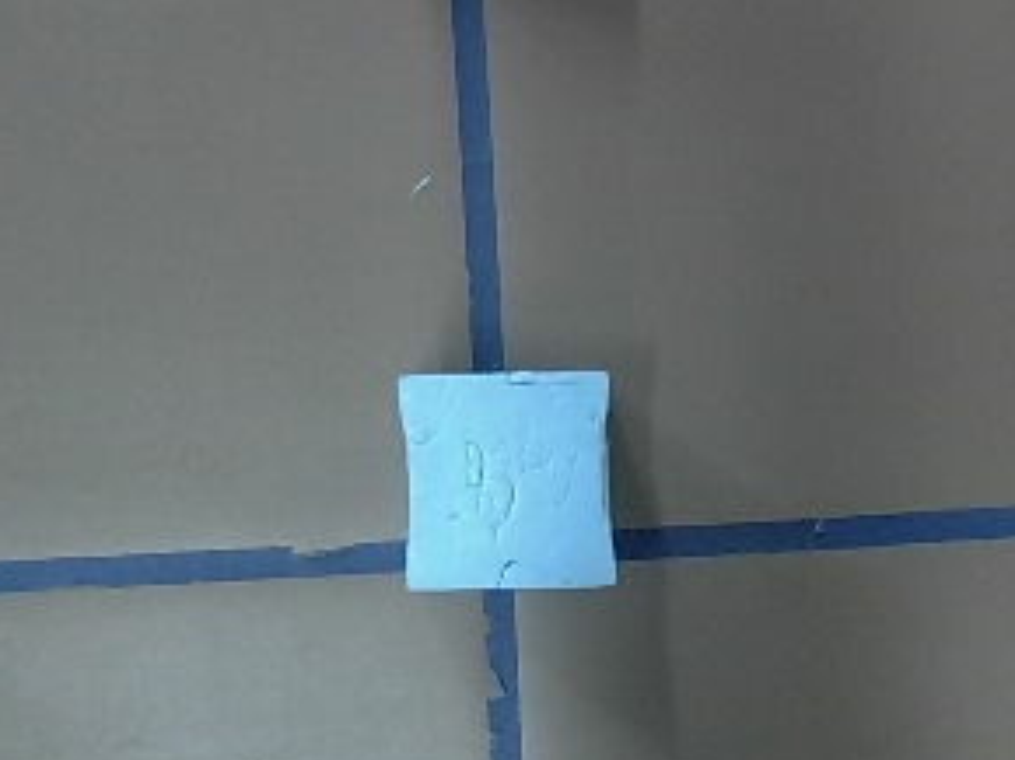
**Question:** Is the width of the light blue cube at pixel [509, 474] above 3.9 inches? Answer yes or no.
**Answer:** no

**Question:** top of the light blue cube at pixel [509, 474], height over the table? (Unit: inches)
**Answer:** around 2.4 inches

